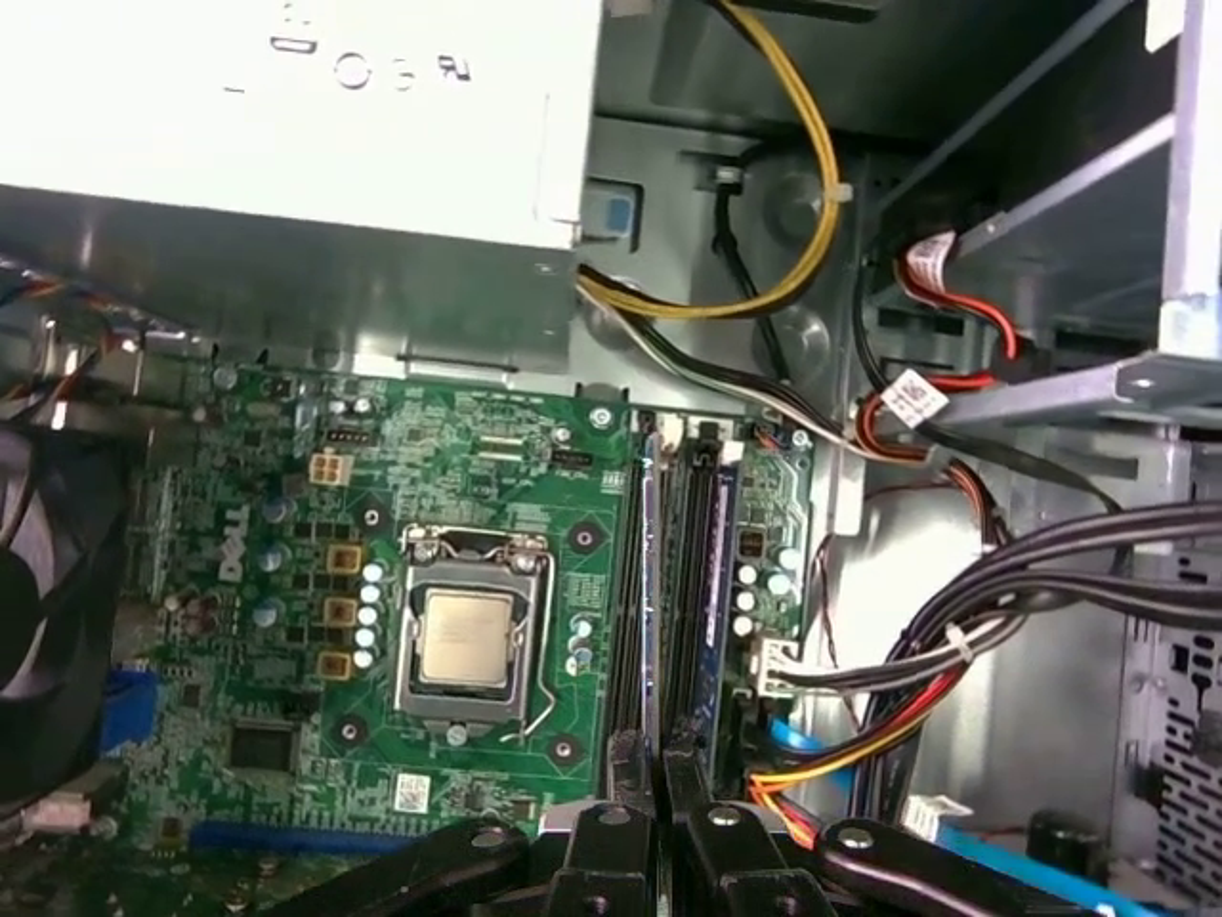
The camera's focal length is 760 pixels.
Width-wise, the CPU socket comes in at 1.9 inches.
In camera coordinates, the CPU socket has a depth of 10.4 inches.
